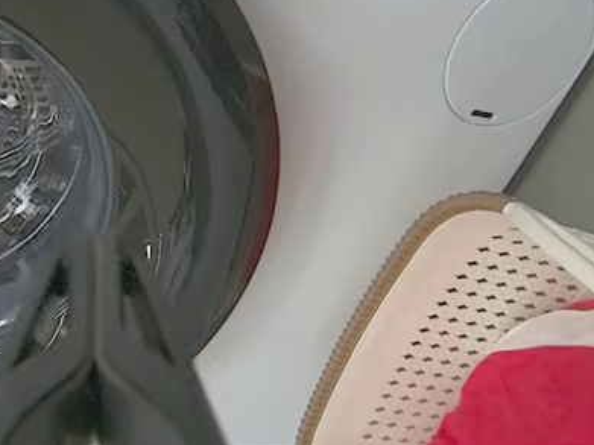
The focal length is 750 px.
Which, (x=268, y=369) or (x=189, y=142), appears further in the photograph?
(x=268, y=369)

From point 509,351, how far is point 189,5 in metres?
0.329

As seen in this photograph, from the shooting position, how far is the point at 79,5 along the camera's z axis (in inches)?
16.26

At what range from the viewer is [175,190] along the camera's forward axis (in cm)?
51.4

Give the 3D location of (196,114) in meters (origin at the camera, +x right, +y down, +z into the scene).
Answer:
(-0.064, -0.070, 0.484)

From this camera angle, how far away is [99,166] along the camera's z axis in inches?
19.98

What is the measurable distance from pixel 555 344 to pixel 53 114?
1.196 feet

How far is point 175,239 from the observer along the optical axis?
0.530m

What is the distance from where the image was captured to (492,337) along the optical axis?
0.612 meters

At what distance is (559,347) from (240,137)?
0.804 feet

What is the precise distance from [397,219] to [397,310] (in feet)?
0.314

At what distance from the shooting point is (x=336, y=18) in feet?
1.729

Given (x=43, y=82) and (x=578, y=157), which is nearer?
(x=43, y=82)

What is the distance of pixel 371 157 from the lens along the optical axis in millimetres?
608

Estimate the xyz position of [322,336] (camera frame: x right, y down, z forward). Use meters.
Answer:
(0.020, 0.100, 0.699)

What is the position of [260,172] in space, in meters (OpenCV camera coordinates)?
(-0.026, -0.035, 0.531)

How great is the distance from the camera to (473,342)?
614 mm

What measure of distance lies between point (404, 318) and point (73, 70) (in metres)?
0.303

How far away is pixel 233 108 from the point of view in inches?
19.34

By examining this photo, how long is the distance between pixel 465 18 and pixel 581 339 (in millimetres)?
227
